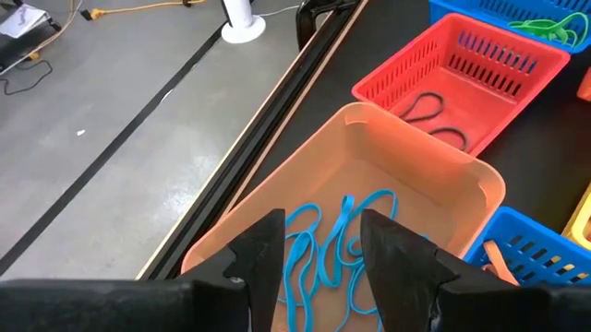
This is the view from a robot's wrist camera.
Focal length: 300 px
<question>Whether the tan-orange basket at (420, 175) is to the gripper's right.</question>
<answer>yes</answer>
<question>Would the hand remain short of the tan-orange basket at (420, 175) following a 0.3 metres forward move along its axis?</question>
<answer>no</answer>
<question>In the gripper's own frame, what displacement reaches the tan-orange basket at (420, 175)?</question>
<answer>right: 0.090 metres, then down: 0.033 metres, then forward: 0.132 metres</answer>
